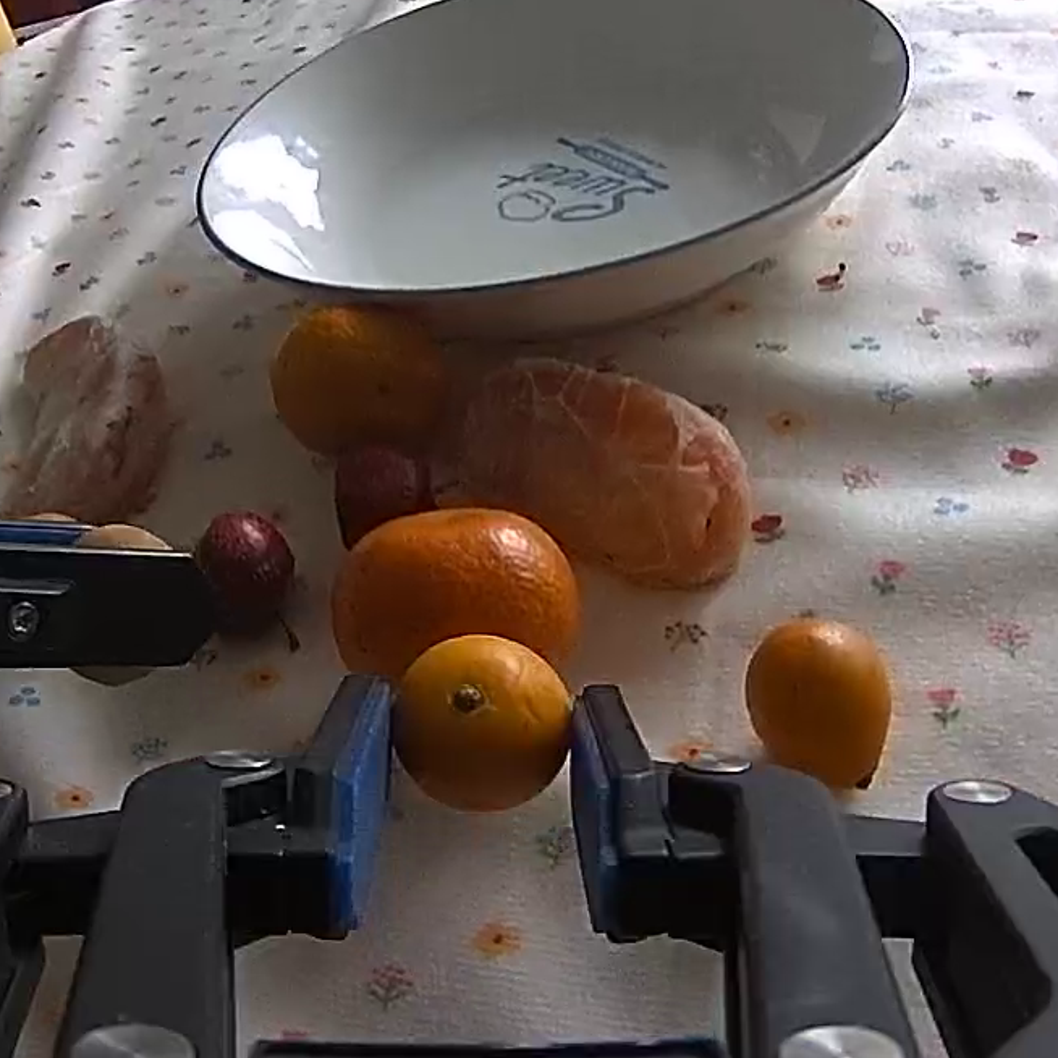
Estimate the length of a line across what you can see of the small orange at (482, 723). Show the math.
Physical span ~ 2.1 cm
Edges: (482, 636), (482, 811)
Apparent span = 811 - 636 = 175 px
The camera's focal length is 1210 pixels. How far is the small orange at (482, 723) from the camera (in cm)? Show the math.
Depth = focal length * physical span / apparent span = 1210 * 2.1 / 175 = 14.5 cm
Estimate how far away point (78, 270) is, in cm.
40.8
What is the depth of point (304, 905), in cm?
9.1
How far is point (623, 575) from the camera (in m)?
0.241
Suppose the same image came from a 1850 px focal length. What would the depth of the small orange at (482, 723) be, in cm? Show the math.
Depth = focal length * physical span / apparent span = 1850 * 2.1 / 175 = 22.2 cm
